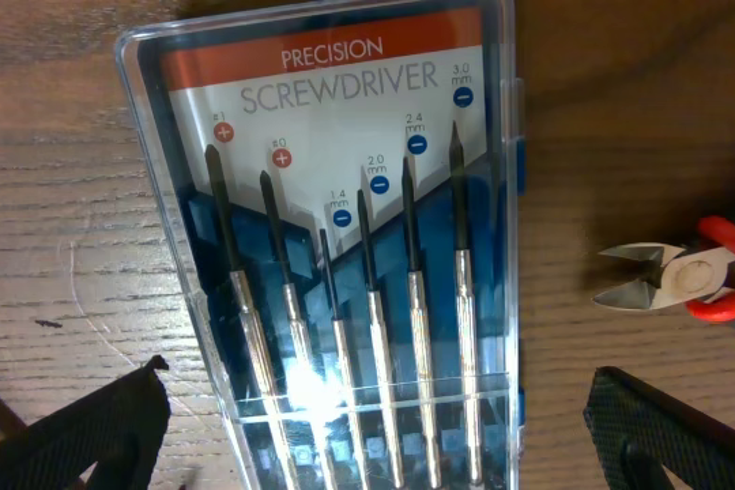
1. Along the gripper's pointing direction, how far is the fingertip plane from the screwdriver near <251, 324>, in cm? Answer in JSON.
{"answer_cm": 1.7}
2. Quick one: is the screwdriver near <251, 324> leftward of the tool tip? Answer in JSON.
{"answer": true}
